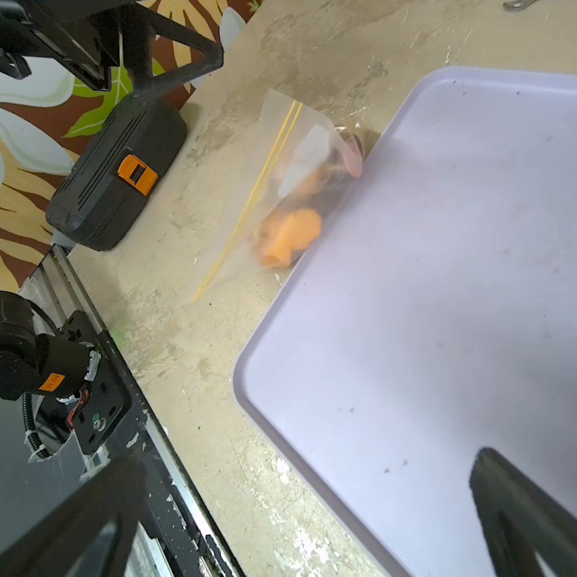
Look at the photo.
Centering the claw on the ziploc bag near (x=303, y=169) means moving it 0.5 cm left and 3.5 cm up.
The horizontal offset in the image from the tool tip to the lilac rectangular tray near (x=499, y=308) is 14.2 cm right.
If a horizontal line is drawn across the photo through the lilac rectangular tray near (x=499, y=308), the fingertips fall below it.
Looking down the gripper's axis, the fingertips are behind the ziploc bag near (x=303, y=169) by 24.3 cm.
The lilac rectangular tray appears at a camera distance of 24.9 cm.
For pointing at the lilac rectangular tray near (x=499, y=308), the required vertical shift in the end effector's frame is down.
